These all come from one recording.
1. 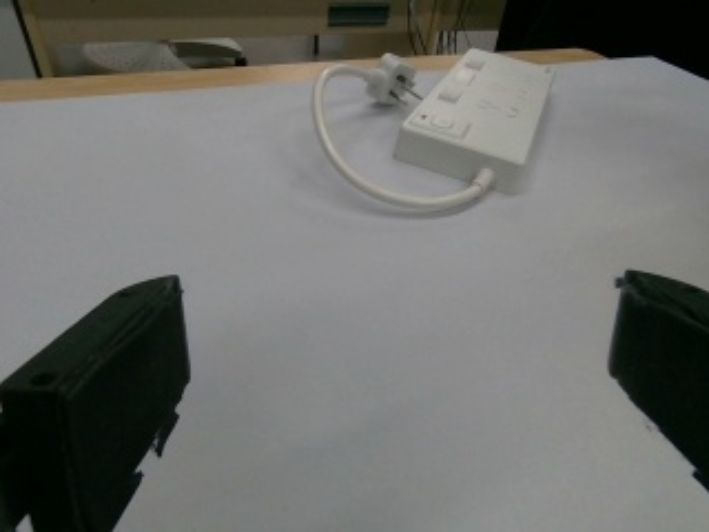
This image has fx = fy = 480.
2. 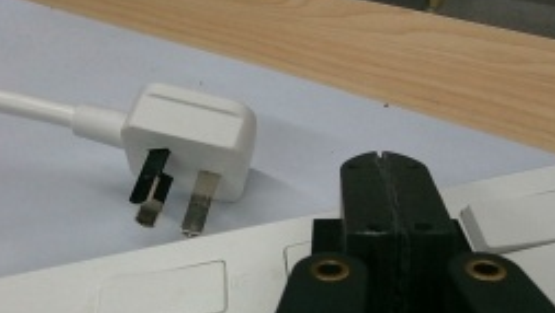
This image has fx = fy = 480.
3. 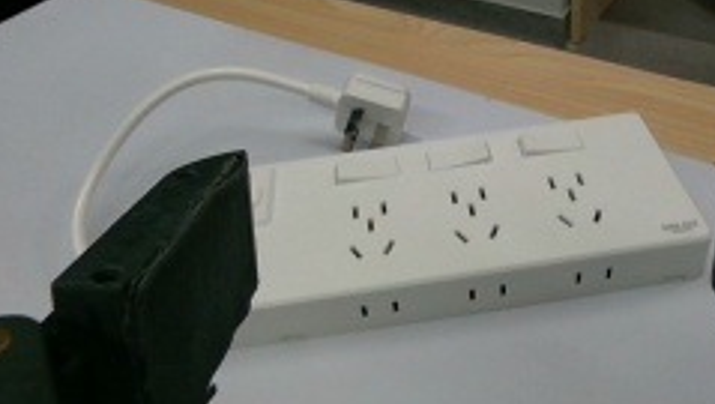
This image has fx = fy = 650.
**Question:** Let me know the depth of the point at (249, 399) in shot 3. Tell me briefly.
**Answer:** 26.1 cm from the camera.

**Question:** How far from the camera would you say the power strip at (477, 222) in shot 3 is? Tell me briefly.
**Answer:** It's 27.3 cm away.

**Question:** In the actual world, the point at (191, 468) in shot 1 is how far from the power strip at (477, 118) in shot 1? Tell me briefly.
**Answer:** Roughly 29.4 cm in a straight line.

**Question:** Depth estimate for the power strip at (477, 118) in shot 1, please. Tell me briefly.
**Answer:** Roughly 34.9 cm.

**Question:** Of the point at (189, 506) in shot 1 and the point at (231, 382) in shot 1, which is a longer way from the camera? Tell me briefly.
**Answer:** The point at (231, 382) in shot 1 sits farther back.

